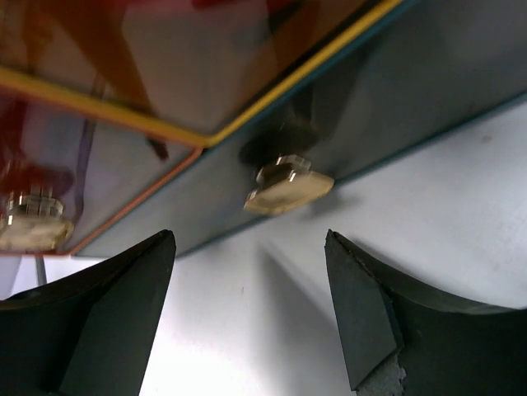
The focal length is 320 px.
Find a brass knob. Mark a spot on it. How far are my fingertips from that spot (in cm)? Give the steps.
Where the fingertips would meet: pixel (250, 238), depth ~ 14.9 cm
Brass knob: pixel (288, 184), depth ~ 13.3 cm
Forward = object depth - fingertip depth = 13.3 - 14.9 = -1.6 cm
Right of the fingertips ~ 1.7 cm
Down from the fingertips ~ -2.4 cm
Distance = sqrt(forward**2 + right**2 + down**2) = sqrt((-1.6)**2 + 1.7**2 + (-2.4)**2) = 3.3 cm
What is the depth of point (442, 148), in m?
0.139
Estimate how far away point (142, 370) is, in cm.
11.3
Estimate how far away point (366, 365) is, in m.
0.095
